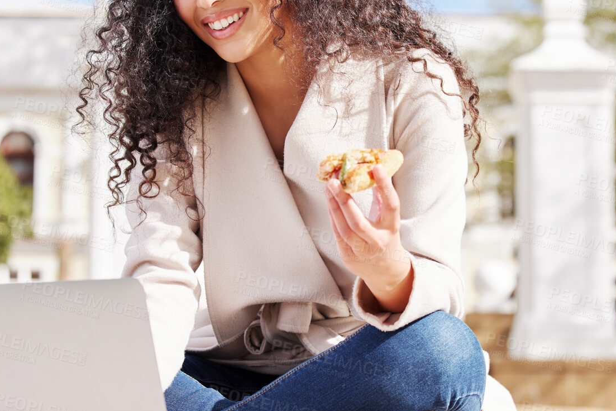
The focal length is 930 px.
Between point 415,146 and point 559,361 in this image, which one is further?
point 559,361

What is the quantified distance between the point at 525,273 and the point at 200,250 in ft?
17.0

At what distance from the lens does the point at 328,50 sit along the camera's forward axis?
6.80ft

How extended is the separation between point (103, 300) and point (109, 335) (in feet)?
0.19

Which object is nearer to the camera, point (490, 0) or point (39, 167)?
point (490, 0)

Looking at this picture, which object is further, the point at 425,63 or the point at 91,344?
the point at 425,63

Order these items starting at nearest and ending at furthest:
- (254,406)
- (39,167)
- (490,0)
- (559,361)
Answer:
1. (254,406)
2. (559,361)
3. (490,0)
4. (39,167)

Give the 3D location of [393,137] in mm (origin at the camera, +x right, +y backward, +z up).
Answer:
(187, -2037, 149)

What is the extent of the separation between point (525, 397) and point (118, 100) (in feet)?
15.4

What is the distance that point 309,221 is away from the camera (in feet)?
6.90

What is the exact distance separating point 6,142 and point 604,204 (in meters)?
16.7

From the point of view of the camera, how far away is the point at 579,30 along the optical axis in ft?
22.8

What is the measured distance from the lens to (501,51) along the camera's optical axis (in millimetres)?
16408

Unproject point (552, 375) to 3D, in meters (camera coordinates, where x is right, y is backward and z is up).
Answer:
(1.64, -6.25, -1.14)

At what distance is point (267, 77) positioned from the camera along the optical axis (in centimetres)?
219

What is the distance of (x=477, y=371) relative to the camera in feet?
5.91

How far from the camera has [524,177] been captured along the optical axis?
7.05m

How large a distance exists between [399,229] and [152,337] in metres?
0.56

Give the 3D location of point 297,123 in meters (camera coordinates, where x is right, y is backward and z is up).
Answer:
(-0.02, -2.04, 0.18)

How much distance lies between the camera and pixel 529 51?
626 inches

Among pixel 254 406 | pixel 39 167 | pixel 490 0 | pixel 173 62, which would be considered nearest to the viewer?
pixel 254 406

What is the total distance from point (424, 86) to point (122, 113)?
72 centimetres

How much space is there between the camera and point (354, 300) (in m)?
1.69
